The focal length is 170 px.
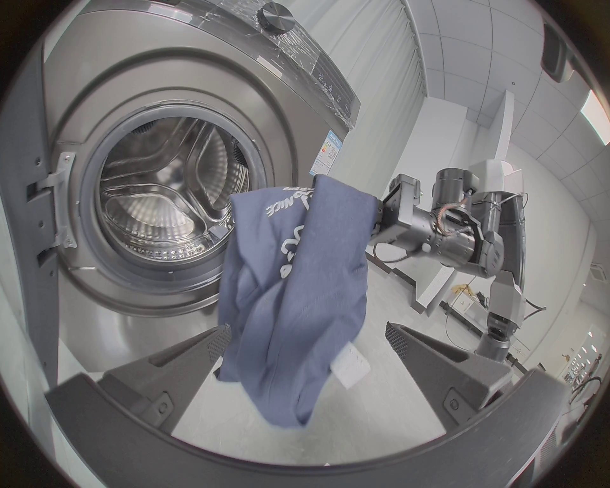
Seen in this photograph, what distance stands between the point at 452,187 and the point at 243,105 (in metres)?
0.325

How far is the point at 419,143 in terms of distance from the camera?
1.873 metres

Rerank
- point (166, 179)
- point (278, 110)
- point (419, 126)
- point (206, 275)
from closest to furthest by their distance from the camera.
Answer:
1. point (278, 110)
2. point (206, 275)
3. point (166, 179)
4. point (419, 126)

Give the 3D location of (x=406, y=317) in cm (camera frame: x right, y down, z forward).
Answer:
(93.8, 68.4, 128.5)

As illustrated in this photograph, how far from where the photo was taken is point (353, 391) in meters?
0.499

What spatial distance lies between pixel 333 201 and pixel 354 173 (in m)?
1.468

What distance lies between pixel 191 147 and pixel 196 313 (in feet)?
1.459

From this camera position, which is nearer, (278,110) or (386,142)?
(278,110)

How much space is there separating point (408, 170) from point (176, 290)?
2.709m

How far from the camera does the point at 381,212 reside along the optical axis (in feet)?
0.681

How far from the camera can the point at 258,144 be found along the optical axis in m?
0.248

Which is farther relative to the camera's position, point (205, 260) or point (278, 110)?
point (205, 260)

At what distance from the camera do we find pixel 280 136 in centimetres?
26.5

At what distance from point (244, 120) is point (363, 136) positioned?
4.501 ft

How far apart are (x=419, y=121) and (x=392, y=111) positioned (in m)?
1.071

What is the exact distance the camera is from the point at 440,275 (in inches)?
53.34

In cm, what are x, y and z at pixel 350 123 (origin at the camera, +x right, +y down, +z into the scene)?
(11.1, -28.6, 33.2)

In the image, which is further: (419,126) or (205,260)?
(419,126)

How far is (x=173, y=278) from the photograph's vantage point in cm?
27.4

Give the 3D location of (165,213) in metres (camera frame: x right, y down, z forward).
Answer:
(-0.430, -0.093, 0.412)

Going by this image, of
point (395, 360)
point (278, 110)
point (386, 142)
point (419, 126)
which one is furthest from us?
point (419, 126)

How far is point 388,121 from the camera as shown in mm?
1343

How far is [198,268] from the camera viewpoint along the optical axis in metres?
0.325
